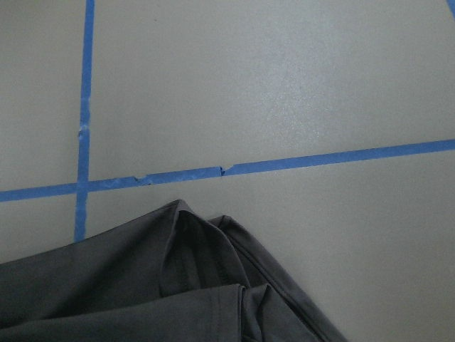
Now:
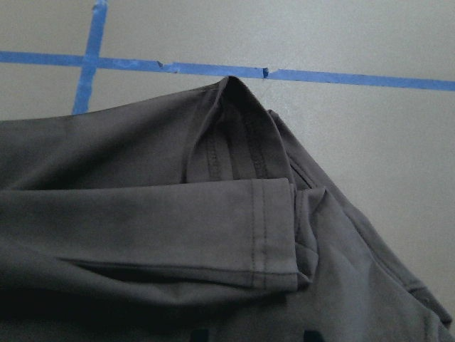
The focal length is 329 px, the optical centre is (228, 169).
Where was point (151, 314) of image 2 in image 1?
out of view
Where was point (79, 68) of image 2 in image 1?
[75, 195]
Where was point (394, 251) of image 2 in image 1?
[334, 321]
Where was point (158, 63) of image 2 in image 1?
[134, 178]
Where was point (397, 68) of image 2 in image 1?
[338, 143]
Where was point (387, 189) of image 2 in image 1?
[329, 265]
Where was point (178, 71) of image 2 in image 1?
[151, 182]
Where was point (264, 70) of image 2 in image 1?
[221, 169]
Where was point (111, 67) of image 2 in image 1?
[98, 189]
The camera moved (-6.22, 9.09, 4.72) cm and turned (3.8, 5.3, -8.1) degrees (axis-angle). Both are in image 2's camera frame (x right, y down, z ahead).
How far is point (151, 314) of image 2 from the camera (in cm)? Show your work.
Same point in image 1: out of view, so can't triangulate
Depth by eye: about 16.5 cm
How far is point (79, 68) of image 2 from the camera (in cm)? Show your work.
Same point in image 1: (75, 195)
Lens distortion: small
With the camera's turn undone = (75, 195) rotated by (-3.8, -5.3, 8.1) degrees = (31, 194)
Parallax in y = 194 - 68 = 126 px
Pixels from centre = 194 - 169 = 25 px
Depth = (focal length * move down - pixels from centre * move ahead) / parallax = (329 * 9.09 - 25 * 4.72) / 126 = (2990.61 - 118) / 126 = 2872.61 / 126 = 22.8 cm
